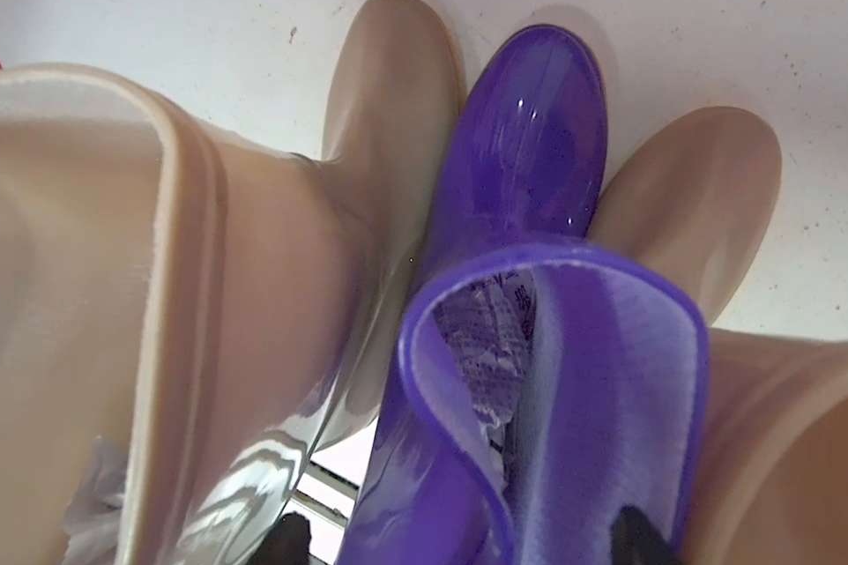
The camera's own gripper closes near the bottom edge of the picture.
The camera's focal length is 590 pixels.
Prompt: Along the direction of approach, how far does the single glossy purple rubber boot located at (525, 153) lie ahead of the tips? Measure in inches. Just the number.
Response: 9.2

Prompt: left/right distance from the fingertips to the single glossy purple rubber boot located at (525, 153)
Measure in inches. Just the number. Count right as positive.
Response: 1.2

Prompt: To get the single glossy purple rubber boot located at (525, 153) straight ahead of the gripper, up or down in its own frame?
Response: down

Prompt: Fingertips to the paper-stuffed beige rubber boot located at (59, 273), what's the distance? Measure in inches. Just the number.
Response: 4.5

